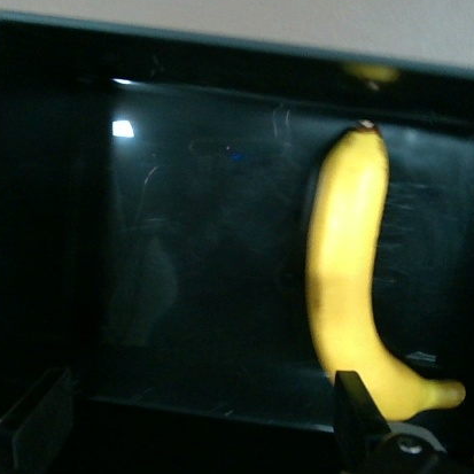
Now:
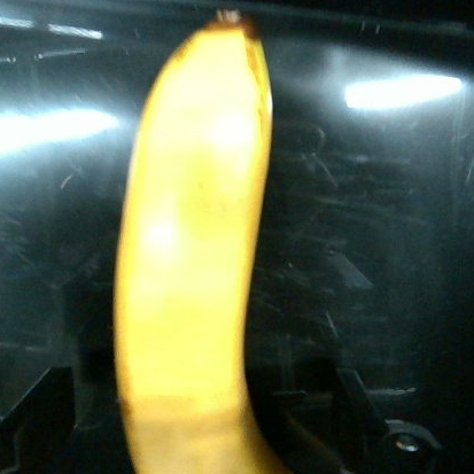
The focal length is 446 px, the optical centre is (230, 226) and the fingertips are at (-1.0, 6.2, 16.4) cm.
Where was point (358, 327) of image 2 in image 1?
[418, 273]
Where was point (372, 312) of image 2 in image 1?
[426, 265]
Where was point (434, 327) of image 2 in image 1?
[457, 273]
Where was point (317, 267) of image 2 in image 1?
[398, 242]
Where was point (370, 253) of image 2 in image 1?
[426, 234]
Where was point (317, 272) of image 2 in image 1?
[398, 244]
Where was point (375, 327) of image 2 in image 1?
[427, 273]
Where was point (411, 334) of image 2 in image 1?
[445, 276]
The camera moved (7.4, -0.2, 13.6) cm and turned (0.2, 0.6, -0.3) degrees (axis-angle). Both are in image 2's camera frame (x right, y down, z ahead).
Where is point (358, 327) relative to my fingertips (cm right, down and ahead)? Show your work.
Match in image 1: (418, 273)
Lens distortion: small
With the camera's turn undone = (418, 273) rotated by (-0.2, -0.6, 0.3) degrees = (412, 275)
Shift in x = 412 - 358 = 54 px
Pixels from centre = 412 - 230 = 182 px
Depth = (focal length * move right - pixels from centre * move ahead) / shift = (446 * 7.4 - 182 * 13.6) / 54 = (3300.4 - 2475.2) / 54 = 825.2 / 54 = 15.3 cm
Right of the camera = (x - centre x) * depth / focal length = (358 - 230) * 15.3 / 446 = 4.4 cm
Down from the camera = (y - centre y) * depth / focal length = (327 - 226) * 15.3 / 446 = 3.5 cm
Offset = (right, down, depth) - fingertips = (4.4, 3.5, 15.3) - (-1.0, 6.2, 16.4) = (5.4, -2.7, -1.1) cm
Between the fingers? no
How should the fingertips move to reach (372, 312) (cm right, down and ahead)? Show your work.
Match in image 1: (426, 265)
Lens distortion: small
With the camera's turn undone = (426, 265) rotated by (-0.2, -0.6, 0.3) degrees = (420, 267)
Shift in x = 420 - 372 = 48 px
Pixels from centre = 420 - 230 = 190 px
Depth = (focal length * move right - pixels from centre * move ahead) / shift = (446 * 7.4 - 190 * 13.6) / 48 = (3300.4 - 2584) / 48 = 716.4 / 48 = 14.9 cm
Right of the camera = (x - centre x) * depth / focal length = (372 - 230) * 14.9 / 446 = 4.7 cm
Down from the camera = (y - centre y) * depth / focal length = (312 - 226) * 14.9 / 446 = 2.9 cm
Offset = (right, down, depth) - fingertips = (4.7, 2.9, 14.9) - (-1.0, 6.2, 16.4) = (5.7, -3.3, -1.5) cm
Between the fingers? no
